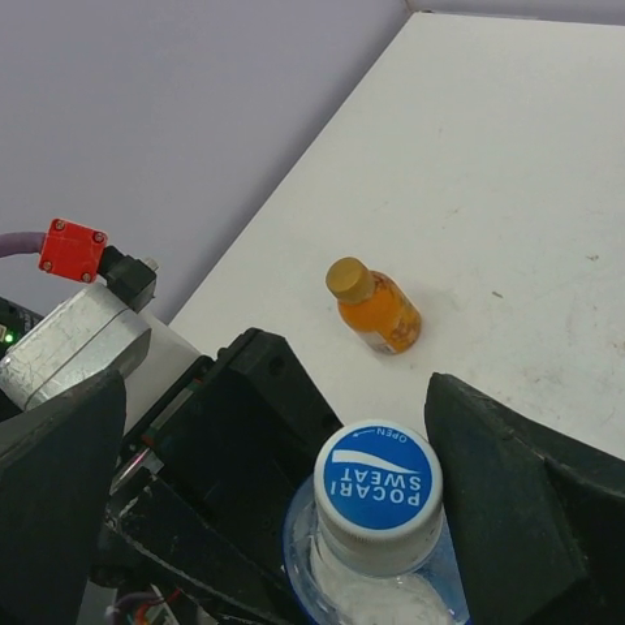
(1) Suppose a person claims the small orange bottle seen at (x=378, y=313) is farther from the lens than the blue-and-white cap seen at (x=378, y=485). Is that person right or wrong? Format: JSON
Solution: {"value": "right"}
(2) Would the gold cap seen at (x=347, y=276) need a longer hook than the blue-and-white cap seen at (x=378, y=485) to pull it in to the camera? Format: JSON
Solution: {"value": "yes"}
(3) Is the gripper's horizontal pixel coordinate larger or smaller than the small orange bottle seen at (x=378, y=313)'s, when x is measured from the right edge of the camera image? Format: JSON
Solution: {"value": "larger"}
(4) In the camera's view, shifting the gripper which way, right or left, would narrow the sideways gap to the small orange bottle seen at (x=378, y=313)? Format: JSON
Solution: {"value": "right"}
